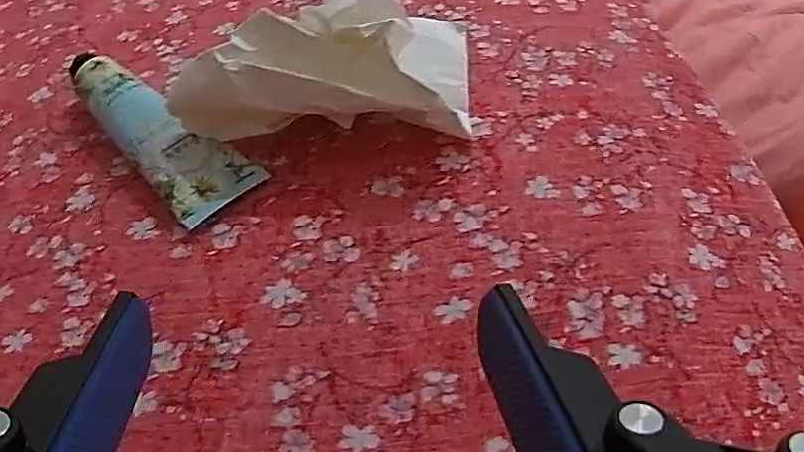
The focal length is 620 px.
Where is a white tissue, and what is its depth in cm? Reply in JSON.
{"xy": [354, 51], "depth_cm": 21.0}
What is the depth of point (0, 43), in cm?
33.8
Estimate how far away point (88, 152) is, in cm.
25.3
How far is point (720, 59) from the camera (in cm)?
62.7
